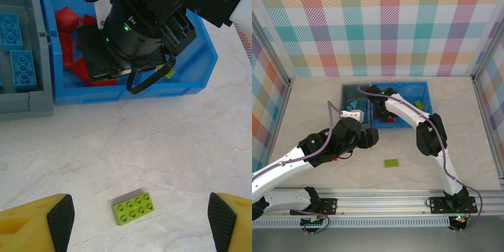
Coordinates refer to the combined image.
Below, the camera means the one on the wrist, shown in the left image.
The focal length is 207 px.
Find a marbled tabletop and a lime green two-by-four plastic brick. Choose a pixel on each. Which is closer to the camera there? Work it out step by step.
Marbled tabletop: at (194, 152), depth ≈ 44.2 cm
Lime green two-by-four plastic brick: at (133, 208), depth ≈ 32.9 cm
Comparison: 32.9 < 44.2
Answer: lime green two-by-four plastic brick
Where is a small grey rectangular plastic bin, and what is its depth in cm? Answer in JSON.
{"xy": [11, 107], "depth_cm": 27.5}
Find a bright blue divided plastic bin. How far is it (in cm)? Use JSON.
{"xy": [106, 96], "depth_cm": 35.2}
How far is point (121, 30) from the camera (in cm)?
17.4
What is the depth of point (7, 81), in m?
0.330
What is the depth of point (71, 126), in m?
0.352
